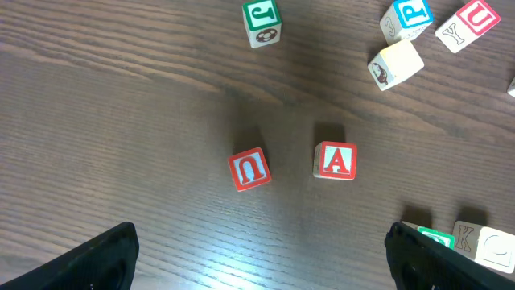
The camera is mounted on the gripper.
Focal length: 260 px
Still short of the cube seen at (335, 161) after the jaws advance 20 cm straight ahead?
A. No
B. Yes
A
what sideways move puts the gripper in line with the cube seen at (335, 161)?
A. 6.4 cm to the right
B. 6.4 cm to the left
A
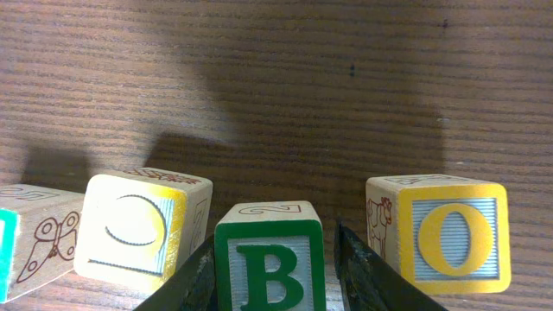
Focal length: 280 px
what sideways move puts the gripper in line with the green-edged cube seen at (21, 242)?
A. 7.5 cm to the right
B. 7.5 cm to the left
B
